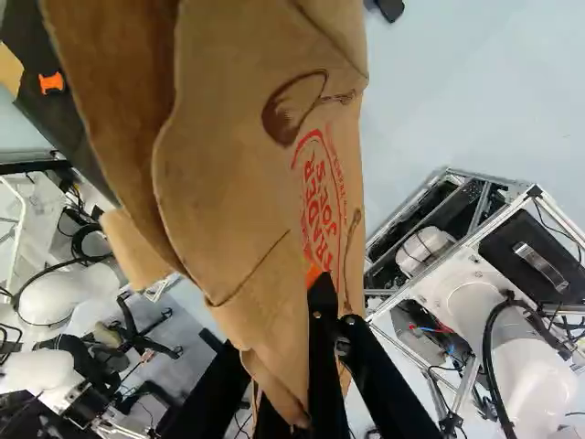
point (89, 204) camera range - 79.9 cm.
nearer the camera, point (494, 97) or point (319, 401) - Point (319, 401).
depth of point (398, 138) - 98.5 cm.
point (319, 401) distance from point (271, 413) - 1.9 cm.
